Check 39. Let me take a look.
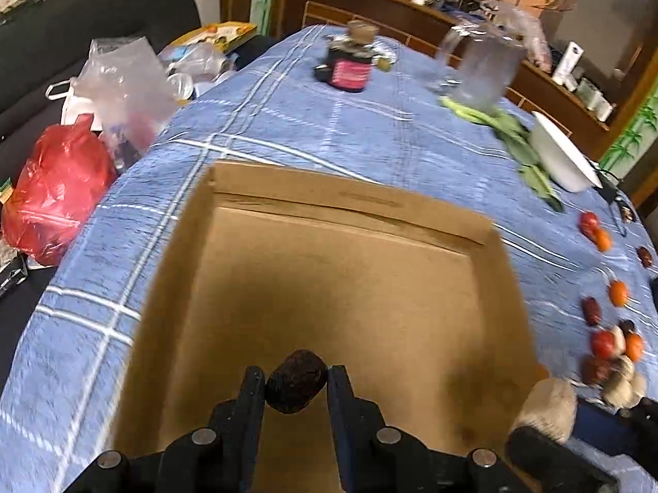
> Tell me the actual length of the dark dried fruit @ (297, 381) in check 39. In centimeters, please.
That's around 2.7 centimeters.
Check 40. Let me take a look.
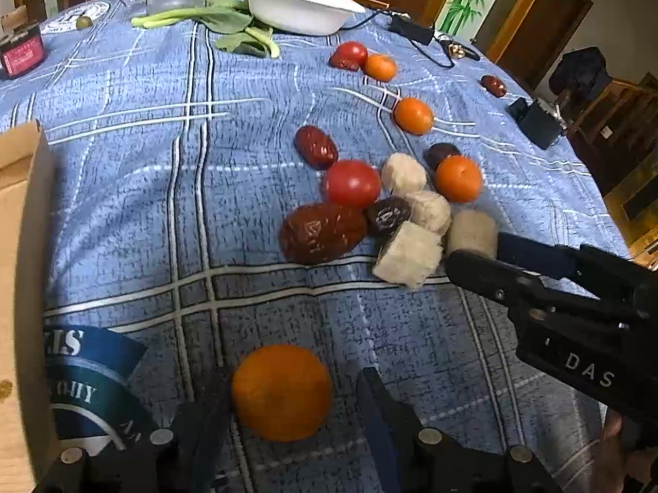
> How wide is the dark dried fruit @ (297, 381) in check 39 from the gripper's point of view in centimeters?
Looks like 1.8 centimeters.
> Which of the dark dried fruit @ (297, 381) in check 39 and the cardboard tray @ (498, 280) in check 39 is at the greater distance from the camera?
My answer is the cardboard tray.
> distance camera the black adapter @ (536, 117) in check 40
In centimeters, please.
It's about 27.5 centimeters away.
